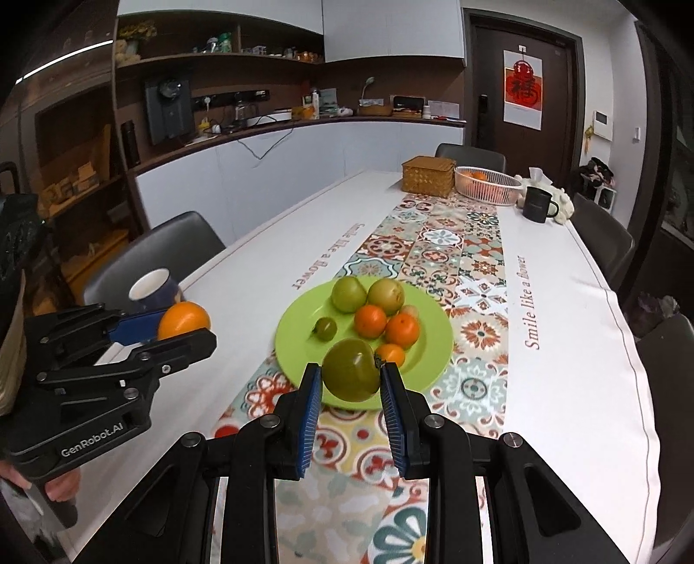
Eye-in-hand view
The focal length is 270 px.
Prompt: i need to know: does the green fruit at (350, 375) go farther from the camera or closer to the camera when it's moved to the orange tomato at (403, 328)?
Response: farther

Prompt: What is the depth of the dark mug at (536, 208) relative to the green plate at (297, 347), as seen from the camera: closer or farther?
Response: farther

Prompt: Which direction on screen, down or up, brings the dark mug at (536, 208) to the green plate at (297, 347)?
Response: down

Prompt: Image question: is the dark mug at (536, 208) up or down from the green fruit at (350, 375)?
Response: up

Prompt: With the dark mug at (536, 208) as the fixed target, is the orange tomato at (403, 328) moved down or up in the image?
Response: up

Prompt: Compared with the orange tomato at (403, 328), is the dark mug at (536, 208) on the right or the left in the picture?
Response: right

